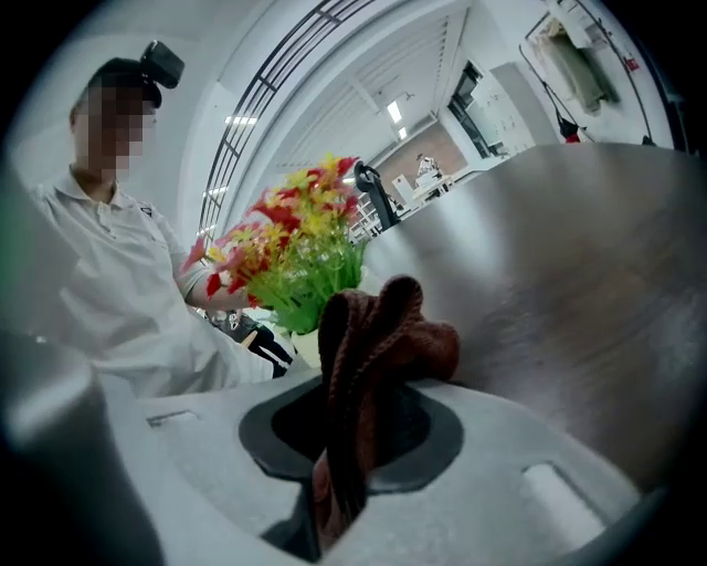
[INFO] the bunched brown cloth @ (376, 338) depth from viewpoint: 8.1 cm
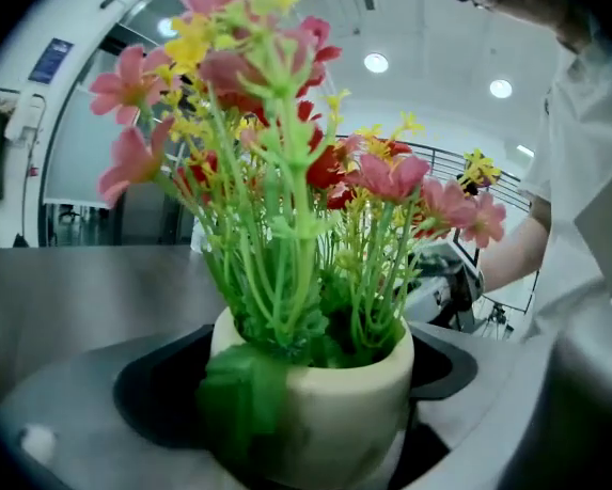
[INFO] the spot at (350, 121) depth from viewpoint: 392.3 cm
